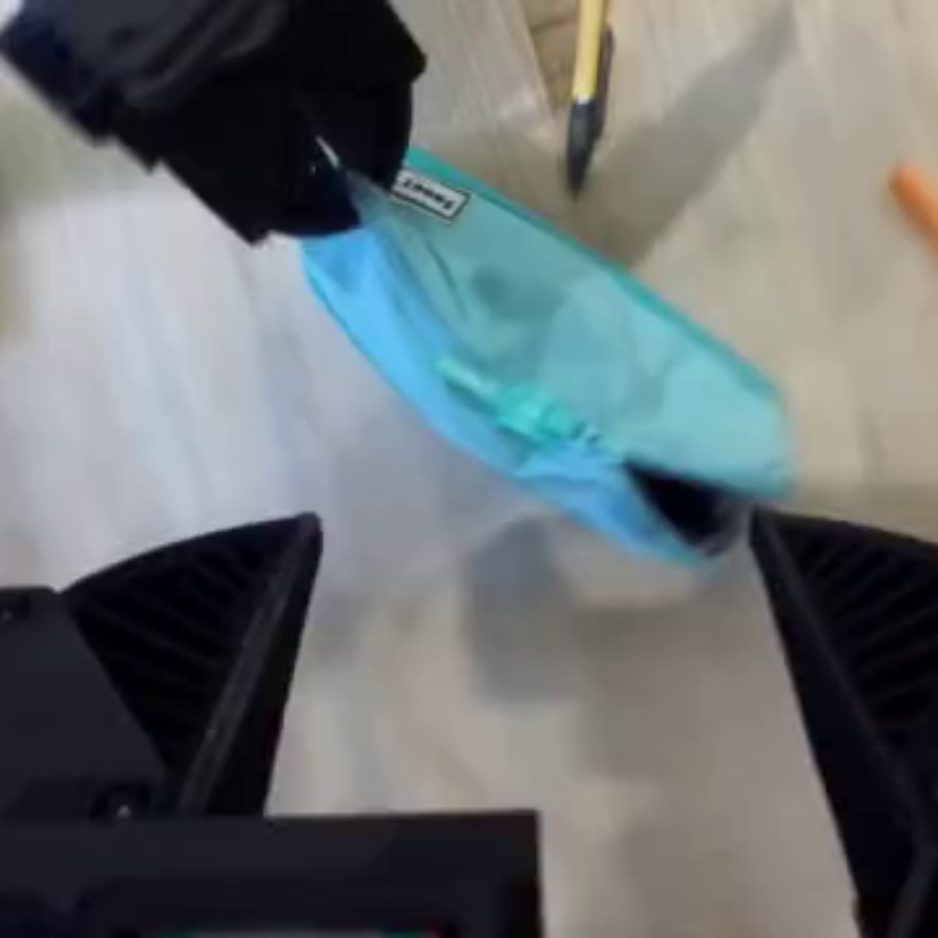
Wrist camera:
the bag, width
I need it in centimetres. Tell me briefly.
I'd say 8.9 centimeters.
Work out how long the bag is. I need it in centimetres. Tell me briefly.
Looks like 18.2 centimeters.
